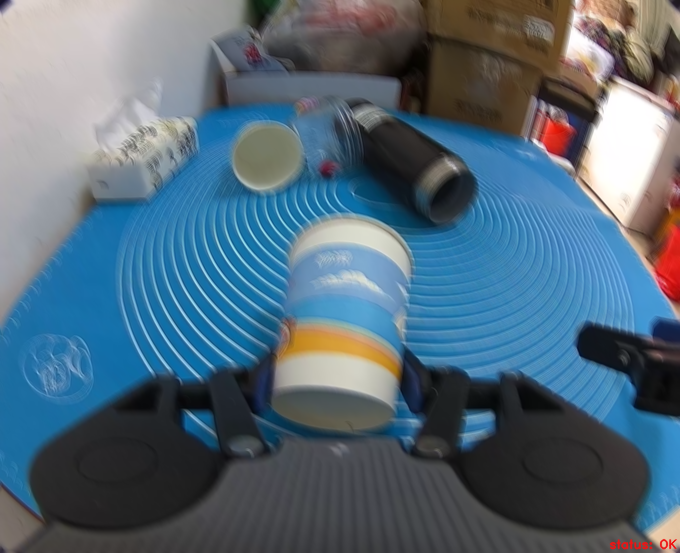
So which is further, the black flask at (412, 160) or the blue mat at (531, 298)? The black flask
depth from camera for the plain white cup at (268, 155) 11.2 in
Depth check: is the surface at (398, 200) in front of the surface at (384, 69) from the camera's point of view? Yes
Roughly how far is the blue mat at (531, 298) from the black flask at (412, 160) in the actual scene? 5.9 in
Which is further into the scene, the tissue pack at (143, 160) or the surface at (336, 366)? The tissue pack at (143, 160)
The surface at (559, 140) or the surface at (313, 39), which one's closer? The surface at (313, 39)
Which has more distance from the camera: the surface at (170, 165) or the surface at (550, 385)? The surface at (170, 165)
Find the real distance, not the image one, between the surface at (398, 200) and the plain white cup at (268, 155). 5.2 in
